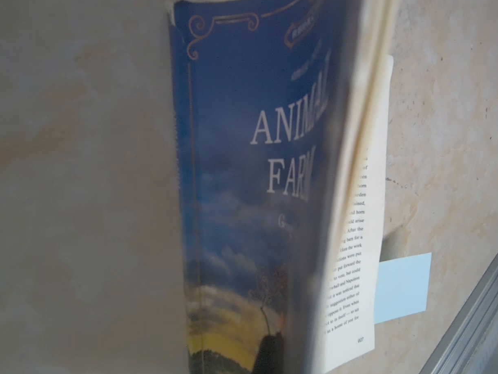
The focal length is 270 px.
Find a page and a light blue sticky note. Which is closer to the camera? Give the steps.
Page: at (353, 285), depth ≈ 21.1 cm
Light blue sticky note: at (405, 273), depth ≈ 25.1 cm
Comparison: 21.1 < 25.1
Answer: page
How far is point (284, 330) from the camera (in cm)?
8.1
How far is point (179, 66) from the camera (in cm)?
12.1
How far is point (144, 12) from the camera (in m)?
0.113
